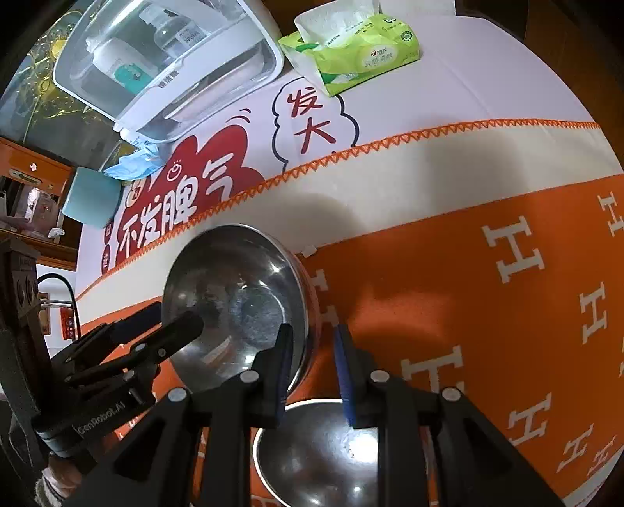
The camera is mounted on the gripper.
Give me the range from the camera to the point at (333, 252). 18.5 cm.
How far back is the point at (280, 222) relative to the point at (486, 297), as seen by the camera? 6.7 cm.
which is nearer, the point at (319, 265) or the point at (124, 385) The point at (124, 385).
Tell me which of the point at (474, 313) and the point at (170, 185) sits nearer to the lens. The point at (474, 313).
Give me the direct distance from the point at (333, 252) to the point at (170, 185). 26.5 cm.
